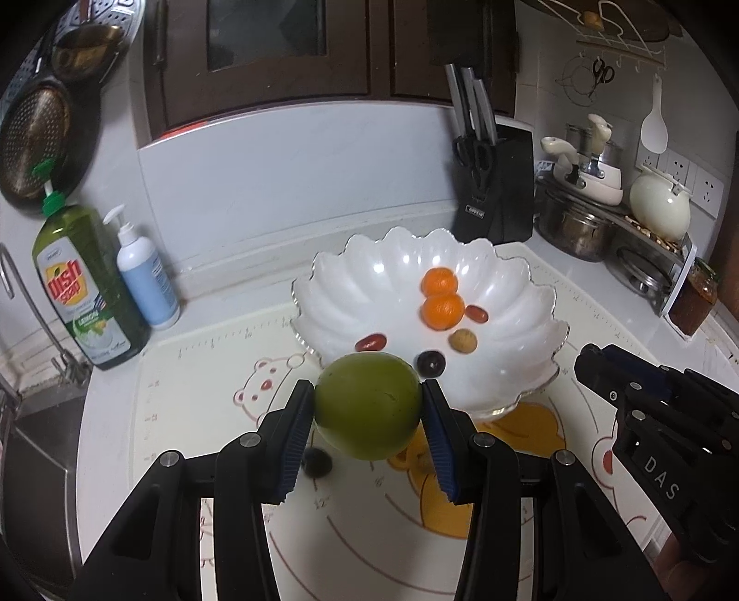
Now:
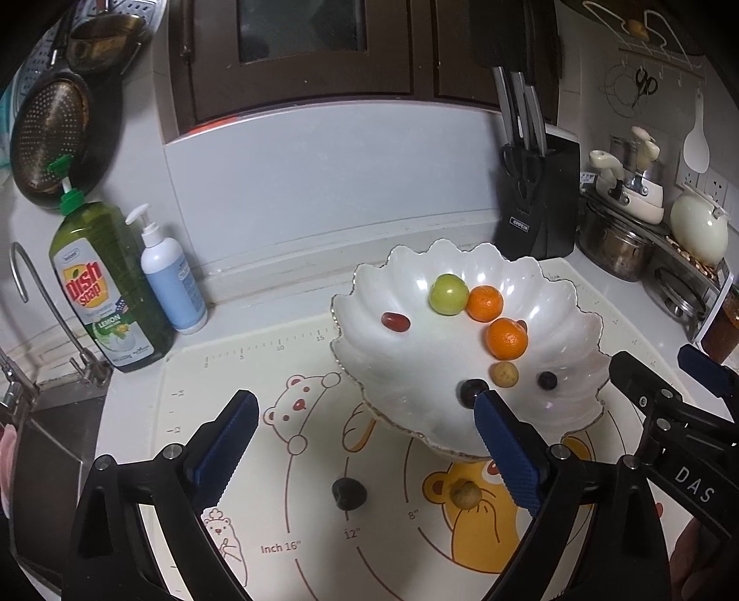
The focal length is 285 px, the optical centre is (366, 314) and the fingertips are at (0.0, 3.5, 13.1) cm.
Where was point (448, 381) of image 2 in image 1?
[406, 354]
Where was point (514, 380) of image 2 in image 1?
[471, 348]
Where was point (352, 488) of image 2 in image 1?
[317, 455]
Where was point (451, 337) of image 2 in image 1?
[408, 314]
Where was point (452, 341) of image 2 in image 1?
[409, 317]
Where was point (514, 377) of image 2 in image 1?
[470, 346]
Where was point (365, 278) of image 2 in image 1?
[323, 264]
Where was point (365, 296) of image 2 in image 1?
[324, 280]
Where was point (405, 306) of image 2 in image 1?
[363, 288]
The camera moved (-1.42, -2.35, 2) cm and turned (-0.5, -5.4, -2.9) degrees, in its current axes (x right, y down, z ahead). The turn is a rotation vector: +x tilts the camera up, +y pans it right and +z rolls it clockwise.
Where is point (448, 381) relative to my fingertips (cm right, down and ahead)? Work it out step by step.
Match in image 1: (406, 354)
Lens distortion: too large to triangulate
Depth ≈ 27.0 cm
Right of the camera ≈ 8.2 cm
Down from the camera ≈ 6.7 cm
From the fingertips = (right, down, depth) − fingertips = (8.2, 6.7, 27.0) − (0.0, 3.5, 13.1) = (8.2, 3.2, 13.9) cm
Is that point where the fingertips would close? no
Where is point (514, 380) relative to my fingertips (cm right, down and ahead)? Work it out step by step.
Match in image 1: (471, 348)
Lens distortion: too large to triangulate
Depth ≈ 24.4 cm
Right of the camera ≈ 14.4 cm
Down from the camera ≈ 6.5 cm
From the fingertips = (right, down, depth) − fingertips = (14.4, 6.5, 24.4) − (0.0, 3.5, 13.1) = (14.4, 3.0, 11.3) cm
Is that point where the fingertips would close? no
